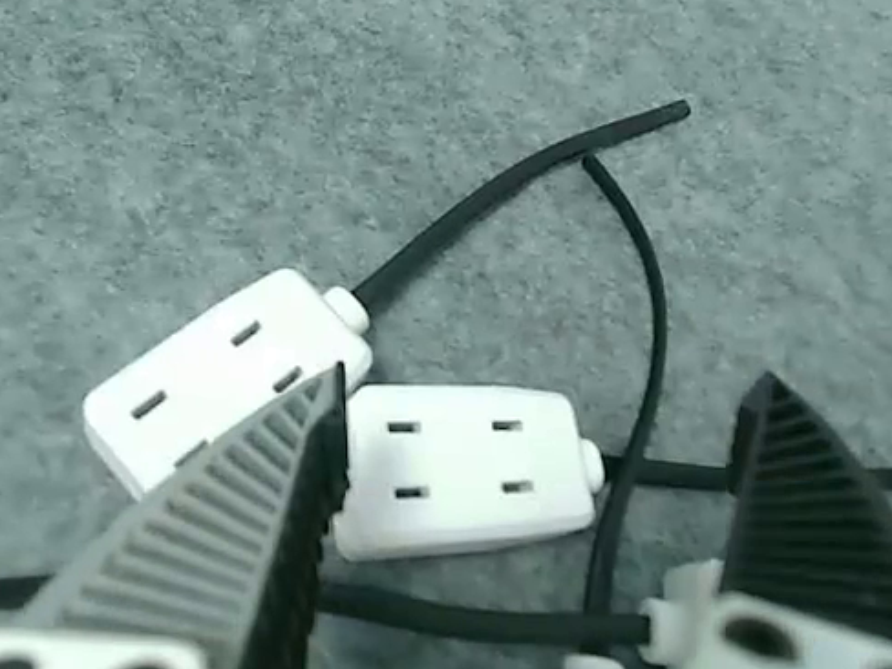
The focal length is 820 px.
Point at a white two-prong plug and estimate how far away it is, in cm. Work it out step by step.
Location: (456, 467)
Edge pixels: (467, 550), (469, 386)
Span in the image = sqrt((469 - 467)^2 + (550 - 386)^2) = 164 px
Actual span: about 3.1 cm
Depth = focal length * actual span / span in the image = 820 * 3.1 / 164 = 15.5 cm
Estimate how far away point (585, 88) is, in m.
0.242
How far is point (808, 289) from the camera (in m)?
0.228
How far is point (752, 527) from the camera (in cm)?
9.1
